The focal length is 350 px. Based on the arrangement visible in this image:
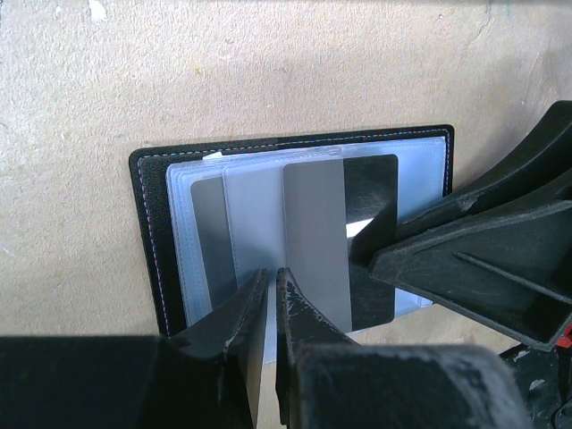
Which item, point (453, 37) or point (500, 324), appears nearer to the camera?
point (500, 324)

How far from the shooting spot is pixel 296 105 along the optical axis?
150mm

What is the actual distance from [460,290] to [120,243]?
0.145 m

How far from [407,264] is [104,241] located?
0.124 meters

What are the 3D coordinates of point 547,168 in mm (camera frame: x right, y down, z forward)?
(118, -23, 158)

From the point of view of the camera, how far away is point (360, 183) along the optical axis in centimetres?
16.2

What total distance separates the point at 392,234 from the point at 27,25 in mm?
165

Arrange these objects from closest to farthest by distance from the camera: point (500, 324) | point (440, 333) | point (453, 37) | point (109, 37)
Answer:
point (109, 37), point (500, 324), point (453, 37), point (440, 333)

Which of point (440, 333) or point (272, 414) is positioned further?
point (440, 333)

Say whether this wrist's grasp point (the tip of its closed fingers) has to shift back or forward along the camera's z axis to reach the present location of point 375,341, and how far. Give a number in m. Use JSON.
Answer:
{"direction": "forward", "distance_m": 0.052}

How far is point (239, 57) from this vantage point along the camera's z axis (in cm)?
13.7

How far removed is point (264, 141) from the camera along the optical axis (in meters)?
0.146

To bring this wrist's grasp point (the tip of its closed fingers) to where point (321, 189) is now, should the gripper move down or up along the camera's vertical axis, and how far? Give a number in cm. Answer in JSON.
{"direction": "up", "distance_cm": 3.7}

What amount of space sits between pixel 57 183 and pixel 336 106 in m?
0.116

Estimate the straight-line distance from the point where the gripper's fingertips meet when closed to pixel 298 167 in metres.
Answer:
0.048

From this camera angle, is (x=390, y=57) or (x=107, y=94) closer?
(x=107, y=94)

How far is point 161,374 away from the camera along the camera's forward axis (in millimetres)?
37

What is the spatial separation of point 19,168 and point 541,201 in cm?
19.1

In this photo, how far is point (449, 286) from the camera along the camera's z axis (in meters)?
0.153

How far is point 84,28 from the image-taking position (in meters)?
0.115

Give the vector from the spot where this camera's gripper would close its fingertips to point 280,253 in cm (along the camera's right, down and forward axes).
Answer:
(0.4, -0.9, 0.5)

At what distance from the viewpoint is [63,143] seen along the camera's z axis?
119 mm

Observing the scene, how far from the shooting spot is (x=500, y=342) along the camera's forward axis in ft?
0.821

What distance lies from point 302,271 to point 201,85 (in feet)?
0.291

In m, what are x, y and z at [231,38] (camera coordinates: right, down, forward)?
(-0.023, -0.069, 0.134)

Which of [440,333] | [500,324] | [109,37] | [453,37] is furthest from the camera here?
[440,333]

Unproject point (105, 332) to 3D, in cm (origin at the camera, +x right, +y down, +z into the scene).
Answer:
(-7.5, 4.6, 13.9)
